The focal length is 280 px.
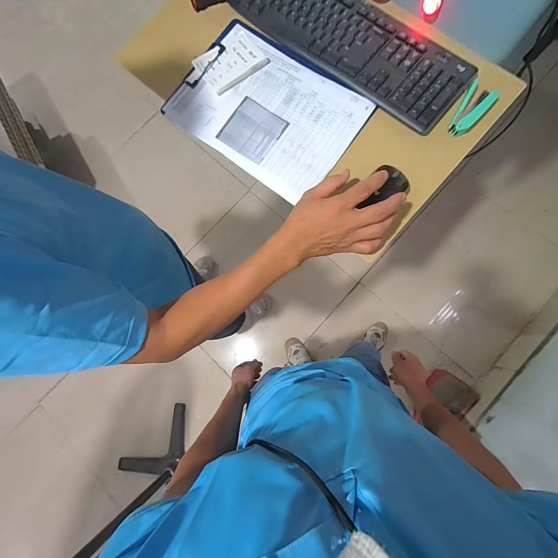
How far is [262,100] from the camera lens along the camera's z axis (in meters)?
0.48

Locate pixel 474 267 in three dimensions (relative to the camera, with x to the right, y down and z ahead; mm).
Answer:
(1010, -60, 1454)

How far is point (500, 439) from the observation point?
3.366 ft

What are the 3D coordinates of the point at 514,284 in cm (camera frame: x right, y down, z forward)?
(117.8, 2.6, 141.2)

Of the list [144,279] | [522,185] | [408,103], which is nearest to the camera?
[408,103]

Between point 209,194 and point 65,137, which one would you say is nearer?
point 209,194

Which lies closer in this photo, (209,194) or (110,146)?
(209,194)

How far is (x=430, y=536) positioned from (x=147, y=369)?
5.119 ft

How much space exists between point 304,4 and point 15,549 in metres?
2.24

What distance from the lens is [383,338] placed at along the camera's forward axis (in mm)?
1381

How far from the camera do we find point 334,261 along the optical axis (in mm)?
1446

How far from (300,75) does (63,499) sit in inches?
78.10

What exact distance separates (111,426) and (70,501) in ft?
1.14

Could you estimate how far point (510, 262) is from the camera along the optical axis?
142.0cm

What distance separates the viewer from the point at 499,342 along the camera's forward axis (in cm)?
135.7

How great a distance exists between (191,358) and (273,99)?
1.30 m

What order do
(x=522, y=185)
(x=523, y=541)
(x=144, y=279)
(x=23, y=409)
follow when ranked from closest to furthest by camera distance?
(x=523, y=541) < (x=144, y=279) < (x=522, y=185) < (x=23, y=409)

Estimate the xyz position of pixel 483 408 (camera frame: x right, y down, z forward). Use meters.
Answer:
(0.877, 0.555, 1.207)

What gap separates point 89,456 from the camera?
1.43m

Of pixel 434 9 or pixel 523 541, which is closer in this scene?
pixel 523 541

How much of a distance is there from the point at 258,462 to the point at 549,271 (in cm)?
174.6

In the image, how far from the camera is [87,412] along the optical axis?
1487 millimetres

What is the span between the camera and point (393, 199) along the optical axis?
37.0 centimetres
